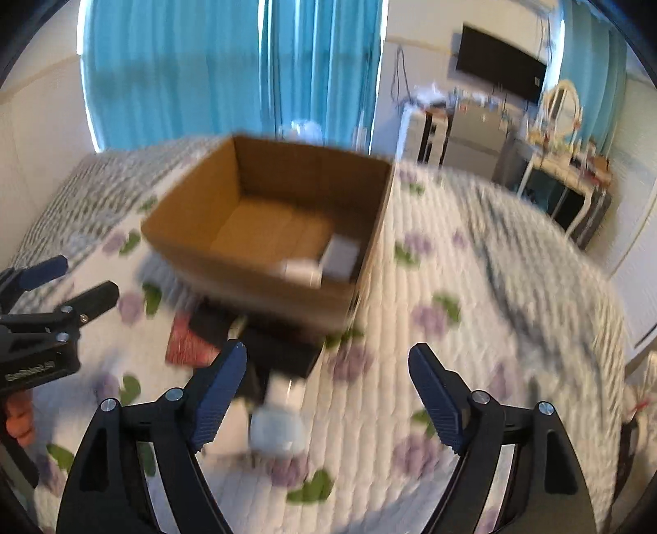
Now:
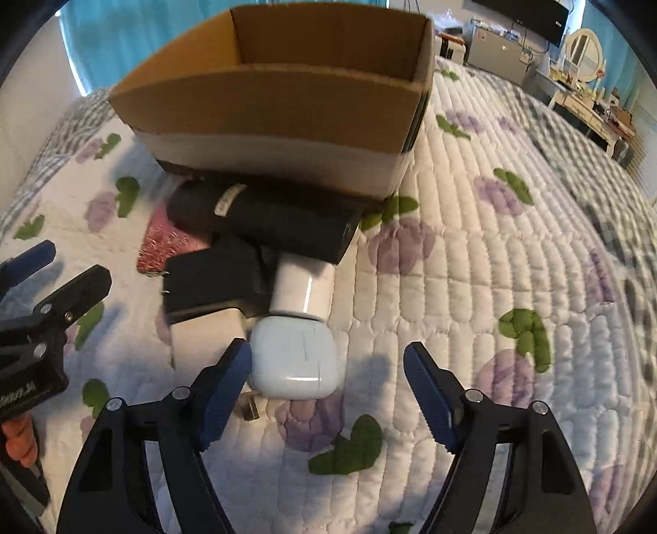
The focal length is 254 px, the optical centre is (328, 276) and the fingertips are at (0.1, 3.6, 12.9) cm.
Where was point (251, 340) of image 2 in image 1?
[251, 420]
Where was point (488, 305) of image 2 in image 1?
[405, 406]
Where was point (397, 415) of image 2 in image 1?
[341, 470]
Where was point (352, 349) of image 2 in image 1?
[315, 429]
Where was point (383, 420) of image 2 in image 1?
[333, 473]
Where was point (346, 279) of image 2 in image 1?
[313, 385]
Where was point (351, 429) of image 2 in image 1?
[313, 476]
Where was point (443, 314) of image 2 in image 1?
[373, 410]
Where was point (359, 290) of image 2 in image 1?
[321, 393]
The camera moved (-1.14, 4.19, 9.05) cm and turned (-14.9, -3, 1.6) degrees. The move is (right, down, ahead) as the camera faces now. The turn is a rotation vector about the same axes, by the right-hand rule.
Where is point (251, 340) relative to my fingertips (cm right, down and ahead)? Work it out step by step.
Same point in image 1: (251, 420)
Lens distortion: too large to triangulate
Depth ≈ 12.8 cm
Right of the camera ≈ -4.1 cm
Down from the camera ≈ 3.5 cm
Offset = (right, down, depth) - fingertips = (-4.1, 3.5, 12.8) - (0.1, 3.6, 12.9) = (-4.2, -0.1, -0.1) cm
Would closing now pinch that exact spot? maybe
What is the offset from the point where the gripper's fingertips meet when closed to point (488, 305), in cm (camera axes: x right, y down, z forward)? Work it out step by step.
Same point in image 1: (405, 406)
Lens distortion: too large to triangulate
Depth ≈ 12.8 cm
Right of the camera ≈ 9.5 cm
Down from the camera ≈ 1.8 cm
Offset = (right, down, depth) - fingertips = (9.5, 1.8, 12.8) - (0.1, 3.6, 12.9) = (9.4, -1.8, -0.1) cm
Would closing now pinch that exact spot? no
